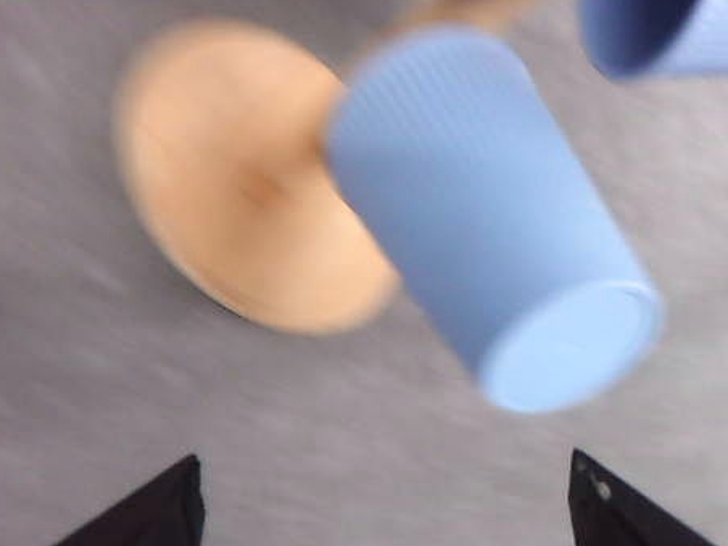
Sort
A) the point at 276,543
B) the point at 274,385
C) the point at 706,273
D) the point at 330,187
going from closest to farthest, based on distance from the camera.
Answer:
the point at 276,543, the point at 274,385, the point at 330,187, the point at 706,273

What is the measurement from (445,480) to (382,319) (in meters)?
0.091

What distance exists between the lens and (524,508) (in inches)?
16.00

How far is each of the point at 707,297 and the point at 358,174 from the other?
1.589 feet

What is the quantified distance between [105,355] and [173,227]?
0.061 meters

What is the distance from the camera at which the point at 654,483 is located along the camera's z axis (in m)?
0.487

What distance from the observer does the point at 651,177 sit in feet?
2.020

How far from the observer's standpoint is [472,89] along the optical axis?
0.727ft

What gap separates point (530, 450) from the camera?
425mm

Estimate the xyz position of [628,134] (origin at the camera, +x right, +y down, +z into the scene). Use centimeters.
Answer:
(22.3, -11.6, 61.5)

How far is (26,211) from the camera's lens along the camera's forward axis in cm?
29.3

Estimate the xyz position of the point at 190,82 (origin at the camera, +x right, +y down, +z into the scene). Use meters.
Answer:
(-0.080, -0.088, 0.346)

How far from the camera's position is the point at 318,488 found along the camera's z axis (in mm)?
332

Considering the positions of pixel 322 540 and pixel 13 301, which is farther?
pixel 322 540

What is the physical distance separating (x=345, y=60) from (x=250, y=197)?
132 mm

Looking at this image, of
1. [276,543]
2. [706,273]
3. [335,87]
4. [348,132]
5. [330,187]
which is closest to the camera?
[348,132]

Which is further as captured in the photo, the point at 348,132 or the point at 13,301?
the point at 13,301

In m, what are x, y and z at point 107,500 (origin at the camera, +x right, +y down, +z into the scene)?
(-0.097, 0.086, 0.277)

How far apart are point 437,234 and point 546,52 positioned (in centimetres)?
41.8

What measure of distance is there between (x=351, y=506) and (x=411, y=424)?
0.189ft

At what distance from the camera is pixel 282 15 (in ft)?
1.348

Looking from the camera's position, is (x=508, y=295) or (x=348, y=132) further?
(x=348, y=132)

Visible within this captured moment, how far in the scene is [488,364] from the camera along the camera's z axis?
0.196 m
